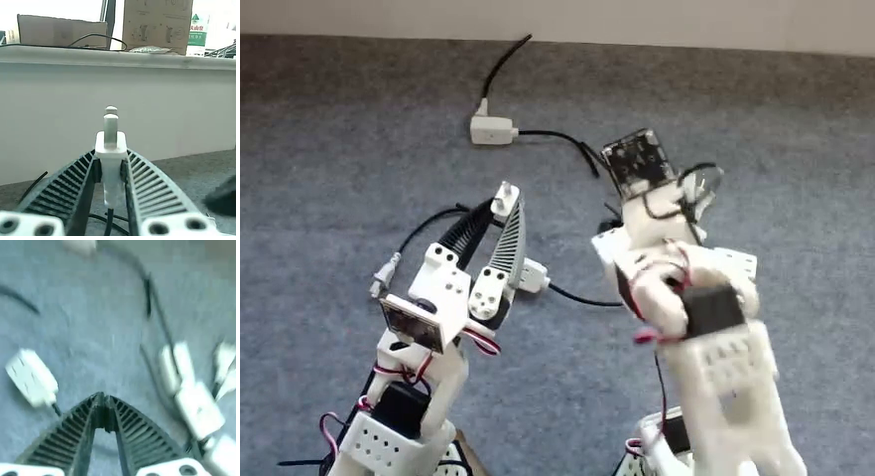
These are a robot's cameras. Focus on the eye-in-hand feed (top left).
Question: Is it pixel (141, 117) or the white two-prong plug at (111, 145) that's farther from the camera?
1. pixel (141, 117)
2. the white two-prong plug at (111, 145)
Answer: 1

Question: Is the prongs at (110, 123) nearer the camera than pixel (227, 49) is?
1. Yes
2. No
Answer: 1

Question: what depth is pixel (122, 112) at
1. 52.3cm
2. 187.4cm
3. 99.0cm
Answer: 1

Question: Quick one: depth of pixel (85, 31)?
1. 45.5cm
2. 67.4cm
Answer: 1

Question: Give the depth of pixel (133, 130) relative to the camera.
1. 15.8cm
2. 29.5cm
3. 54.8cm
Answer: 3

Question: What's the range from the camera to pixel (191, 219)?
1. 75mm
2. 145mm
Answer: 1

